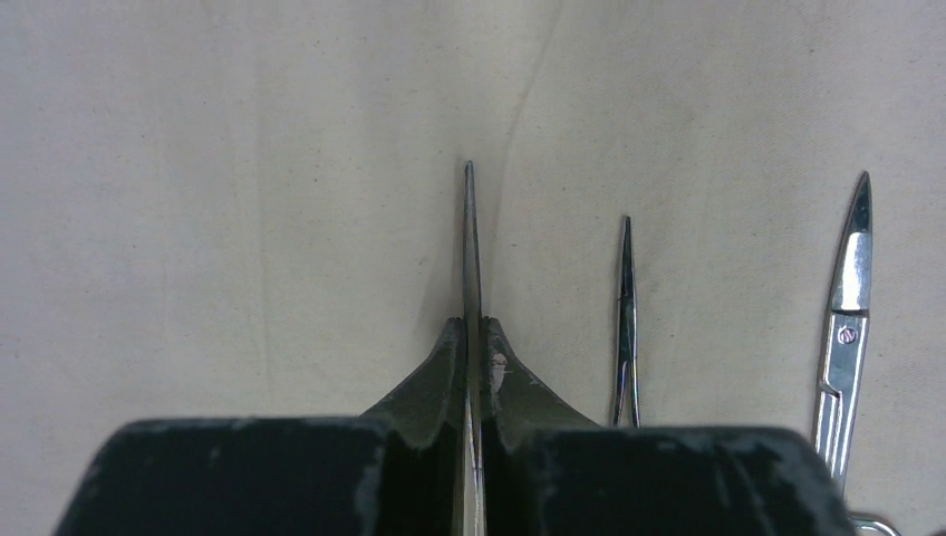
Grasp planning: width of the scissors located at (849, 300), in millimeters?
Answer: 13 mm
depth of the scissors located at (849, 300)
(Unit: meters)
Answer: 0.142 m
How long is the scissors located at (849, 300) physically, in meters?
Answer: 0.092 m
